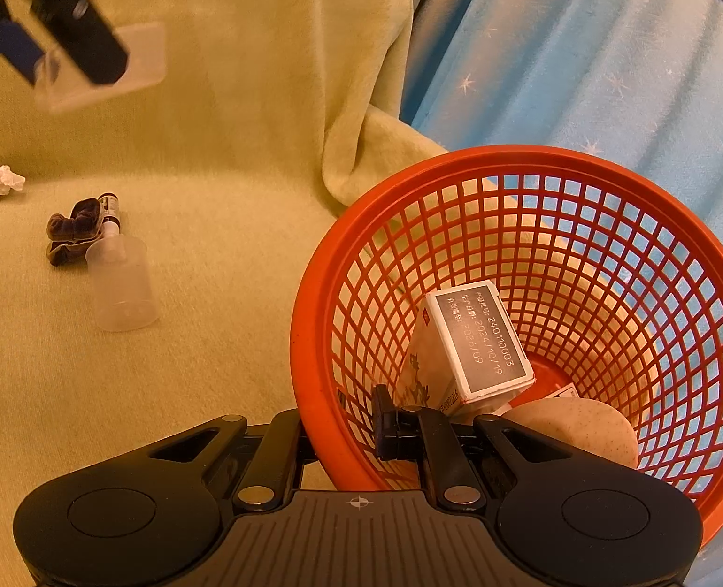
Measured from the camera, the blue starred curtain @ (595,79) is 28.7cm away.
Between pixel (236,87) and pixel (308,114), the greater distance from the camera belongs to pixel (308,114).
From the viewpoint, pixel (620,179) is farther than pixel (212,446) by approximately 4.4cm.
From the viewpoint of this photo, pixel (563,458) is 6.2cm away.
